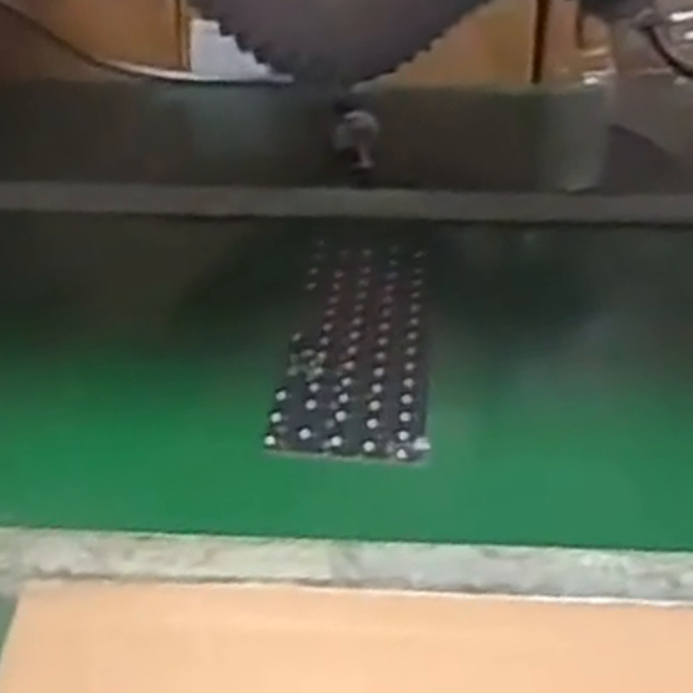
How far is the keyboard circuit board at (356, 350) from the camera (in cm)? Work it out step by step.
Opposite edges: (346, 238), (346, 461)
Real size ≈ 14.8 cm
Apparent size = 461 − 238 = 223 px
Focal length ≈ 1210 px
Distance from the camera = focal length × real size ÷ apparent size = 1210 × 14.8 ÷ 223 = 80.3 cm
